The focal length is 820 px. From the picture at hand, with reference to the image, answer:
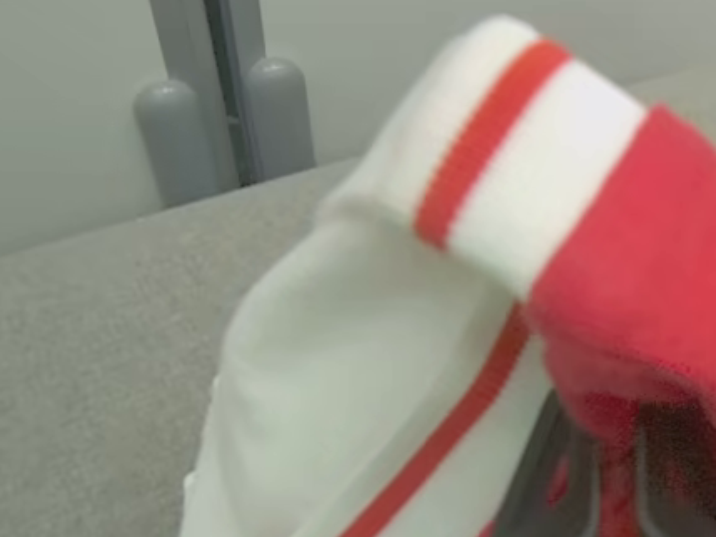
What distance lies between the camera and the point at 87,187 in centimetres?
62.5

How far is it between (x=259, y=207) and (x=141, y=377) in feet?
0.293

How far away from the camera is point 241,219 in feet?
1.105

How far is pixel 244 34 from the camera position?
60.5 centimetres

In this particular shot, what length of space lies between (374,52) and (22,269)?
37.6 cm

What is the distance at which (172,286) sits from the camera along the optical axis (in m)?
0.310

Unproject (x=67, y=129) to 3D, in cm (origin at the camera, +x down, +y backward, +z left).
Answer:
(-8.3, -59.6, 17.0)

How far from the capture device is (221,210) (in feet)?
1.126

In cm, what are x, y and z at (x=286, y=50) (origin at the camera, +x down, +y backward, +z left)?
(-14.8, -62.3, 4.4)

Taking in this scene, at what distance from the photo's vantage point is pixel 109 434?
0.262 m

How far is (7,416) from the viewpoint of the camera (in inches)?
10.72

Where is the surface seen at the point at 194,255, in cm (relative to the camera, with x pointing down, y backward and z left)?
(-0.3, -32.2, 5.4)

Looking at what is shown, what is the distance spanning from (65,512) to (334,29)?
1.469ft

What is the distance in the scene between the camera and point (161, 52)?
1.927 ft

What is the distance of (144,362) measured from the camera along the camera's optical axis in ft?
0.928
